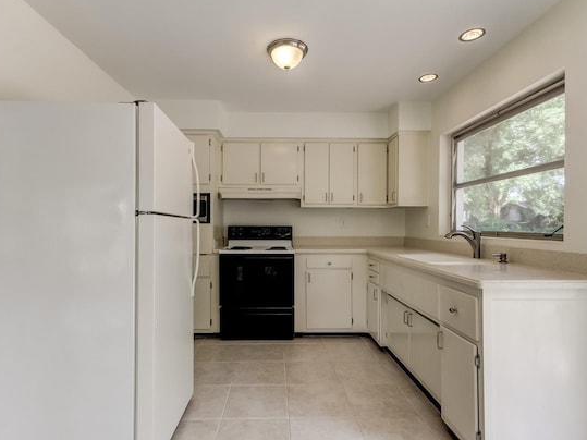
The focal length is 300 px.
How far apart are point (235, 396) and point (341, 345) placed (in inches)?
48.8

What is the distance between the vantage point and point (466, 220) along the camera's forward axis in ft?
9.02

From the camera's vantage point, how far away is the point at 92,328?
124cm

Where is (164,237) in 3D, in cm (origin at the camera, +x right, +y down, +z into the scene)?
(-61, 9, 140)

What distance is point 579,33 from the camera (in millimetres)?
1542

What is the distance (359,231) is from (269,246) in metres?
1.10

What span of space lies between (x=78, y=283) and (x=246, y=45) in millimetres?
1717

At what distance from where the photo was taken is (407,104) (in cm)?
304

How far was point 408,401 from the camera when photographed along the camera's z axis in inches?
78.3

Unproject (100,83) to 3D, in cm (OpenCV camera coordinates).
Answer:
(-150, -106, 229)

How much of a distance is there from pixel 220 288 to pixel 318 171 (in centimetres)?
161

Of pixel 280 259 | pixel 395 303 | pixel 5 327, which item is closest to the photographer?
pixel 5 327

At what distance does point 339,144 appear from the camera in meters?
3.34

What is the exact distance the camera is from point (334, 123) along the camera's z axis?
3.31 meters

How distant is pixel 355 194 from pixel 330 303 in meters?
1.21

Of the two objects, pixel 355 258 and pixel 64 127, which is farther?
pixel 355 258

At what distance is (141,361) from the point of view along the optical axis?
4.16 ft

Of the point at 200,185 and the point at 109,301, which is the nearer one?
the point at 109,301

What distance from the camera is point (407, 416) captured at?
1830mm

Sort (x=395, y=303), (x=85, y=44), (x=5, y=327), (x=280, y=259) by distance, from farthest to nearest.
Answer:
(x=280, y=259) → (x=395, y=303) → (x=85, y=44) → (x=5, y=327)

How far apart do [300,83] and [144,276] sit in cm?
203

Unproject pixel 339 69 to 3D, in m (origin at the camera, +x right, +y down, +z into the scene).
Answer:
(0.35, -1.16, 2.33)

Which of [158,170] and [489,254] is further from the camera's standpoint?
[489,254]
